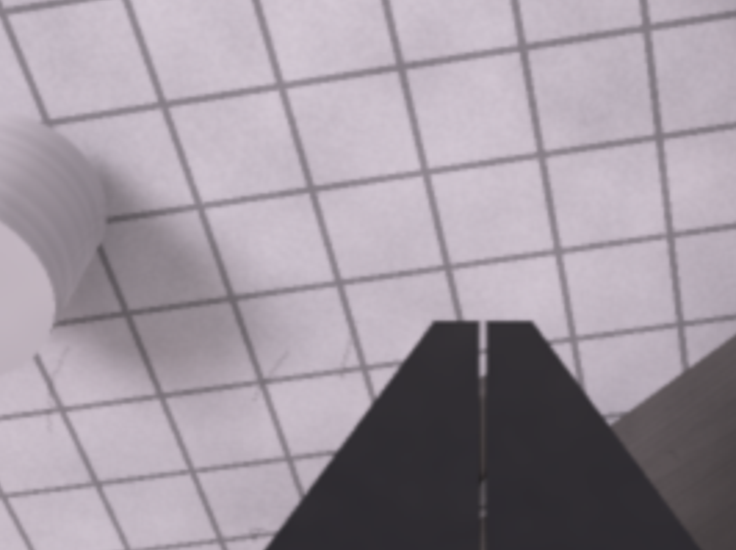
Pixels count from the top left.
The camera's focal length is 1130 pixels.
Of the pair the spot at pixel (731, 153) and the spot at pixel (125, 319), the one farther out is the spot at pixel (125, 319).
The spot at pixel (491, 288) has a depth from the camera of nineteen centimetres.
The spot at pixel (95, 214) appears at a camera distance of eighteen centimetres.
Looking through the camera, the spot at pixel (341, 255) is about nineteen centimetres away.
